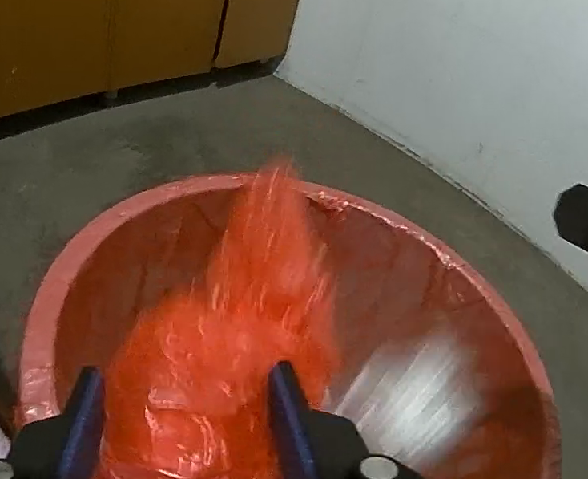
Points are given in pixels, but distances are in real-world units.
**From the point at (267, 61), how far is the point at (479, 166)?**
0.83 m

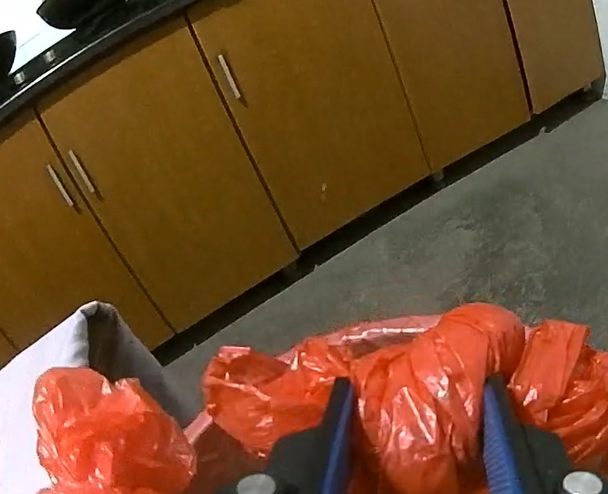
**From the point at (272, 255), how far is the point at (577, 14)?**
1.13 m

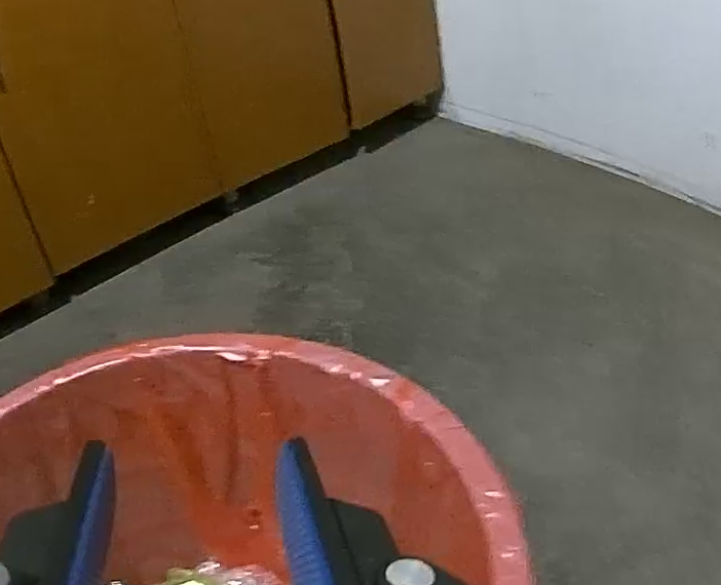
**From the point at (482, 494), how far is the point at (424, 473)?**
0.04 m

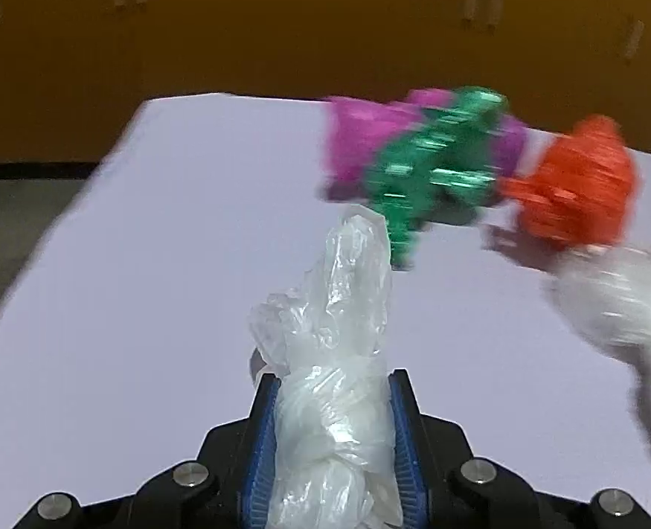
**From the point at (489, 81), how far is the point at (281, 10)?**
0.49 m

